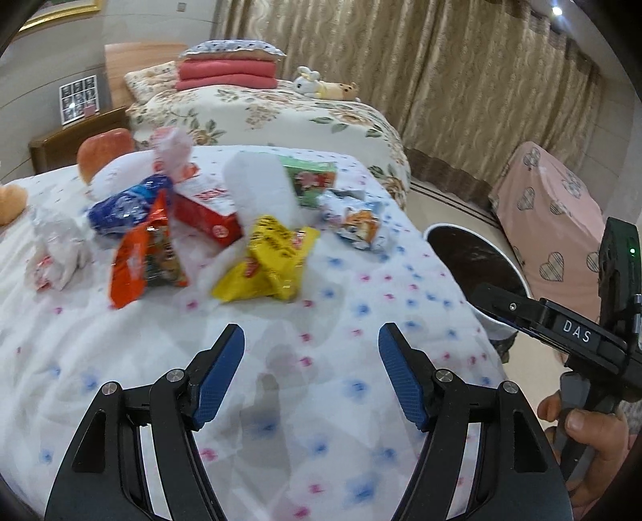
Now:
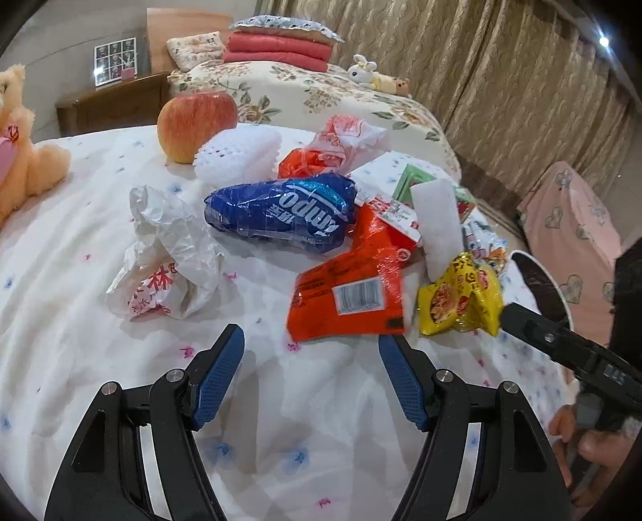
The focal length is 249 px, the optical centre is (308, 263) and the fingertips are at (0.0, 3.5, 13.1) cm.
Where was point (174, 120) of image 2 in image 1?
[84, 157]
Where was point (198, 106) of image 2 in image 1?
[97, 144]
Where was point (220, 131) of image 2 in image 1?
[110, 161]
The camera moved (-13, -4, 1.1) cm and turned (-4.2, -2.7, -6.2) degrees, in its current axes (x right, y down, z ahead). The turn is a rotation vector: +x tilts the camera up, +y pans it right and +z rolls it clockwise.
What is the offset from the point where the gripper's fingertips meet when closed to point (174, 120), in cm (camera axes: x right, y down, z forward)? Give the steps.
In image 1: (84, 157)
Lens distortion: too large to triangulate
Depth by eye ≈ 18.3 cm
Right of the camera ≈ -12.9 cm
Down from the camera ≈ -13.7 cm
From the fingertips = (right, down, depth) - fingertips = (-12.9, -13.7, 18.3) - (0.0, 3.5, 13.1) = (-12.9, -17.2, 5.2) cm
Between the fingers? no
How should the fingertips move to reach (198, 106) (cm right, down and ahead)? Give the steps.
In image 1: (97, 144)
Lens distortion: too large to triangulate
Depth by eye ≈ 18.3 cm
Right of the camera ≈ -10.4 cm
Down from the camera ≈ -14.8 cm
From the fingertips = (right, down, depth) - fingertips = (-10.4, -14.8, 18.3) - (0.0, 3.5, 13.1) = (-10.4, -18.3, 5.2) cm
Between the fingers? no
